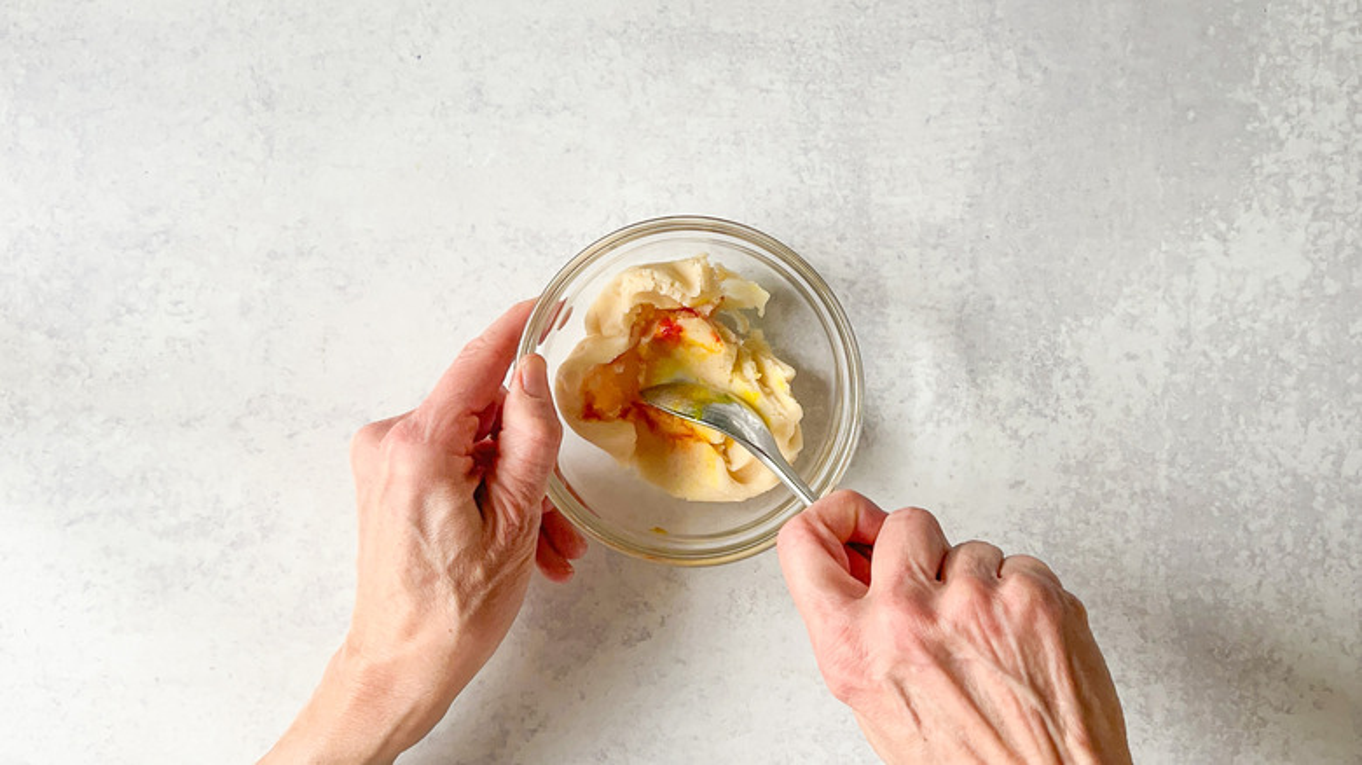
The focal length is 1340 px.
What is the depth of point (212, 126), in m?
0.501
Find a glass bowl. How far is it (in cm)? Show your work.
Pixel: (788, 336)
Endpoints: (662, 559), (746, 227)
Apparent size = sqrt((746 - 662)^2 + (559 - 227)^2) = 342 px
True size ≈ 12.2 cm
Depth = focal length * true size / apparent size = 1340 * 12.2 / 342 = 47.8 cm
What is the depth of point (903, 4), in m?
0.491
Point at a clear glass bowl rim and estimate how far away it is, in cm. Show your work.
Pixel: (828, 306)
Endpoints: (681, 215), (730, 561)
Apparent size = sqrt((730 - 681)^2 + (561 - 215)^2) = 349 px
True size ≈ 12.0 cm
Depth = focal length * true size / apparent size = 1340 * 12.0 / 349 = 46.1 cm
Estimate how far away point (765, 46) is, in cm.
49.1
